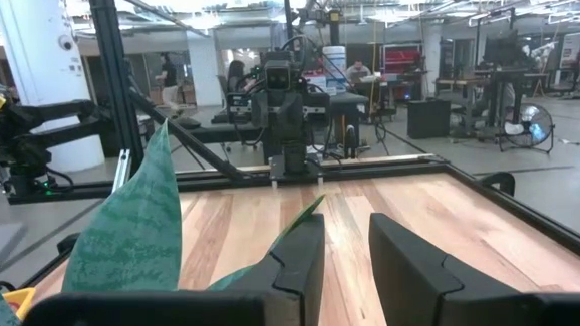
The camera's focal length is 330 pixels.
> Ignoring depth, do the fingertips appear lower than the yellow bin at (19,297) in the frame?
no
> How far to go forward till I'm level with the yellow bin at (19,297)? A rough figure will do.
approximately 6 inches
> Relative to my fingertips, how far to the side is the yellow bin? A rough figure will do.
left: 12 inches
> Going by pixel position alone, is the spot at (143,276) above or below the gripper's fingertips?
below
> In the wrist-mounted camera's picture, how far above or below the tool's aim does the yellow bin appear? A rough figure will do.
down: 7 inches
